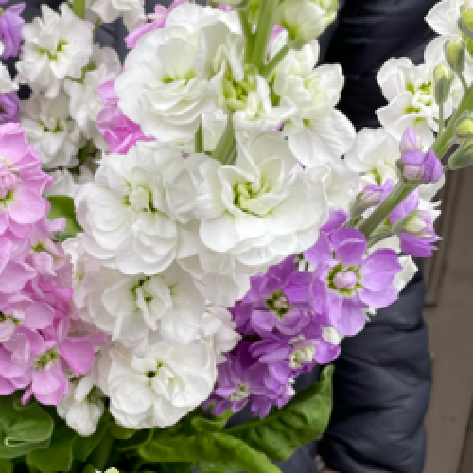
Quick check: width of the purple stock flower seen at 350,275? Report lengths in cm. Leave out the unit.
4.0
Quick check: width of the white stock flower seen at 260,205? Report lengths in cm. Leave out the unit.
4.9
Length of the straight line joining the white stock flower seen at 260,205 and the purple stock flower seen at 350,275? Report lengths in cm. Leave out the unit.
8.6
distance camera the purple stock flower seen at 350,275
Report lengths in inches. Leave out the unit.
22.0
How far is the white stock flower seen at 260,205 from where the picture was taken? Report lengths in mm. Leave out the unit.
498
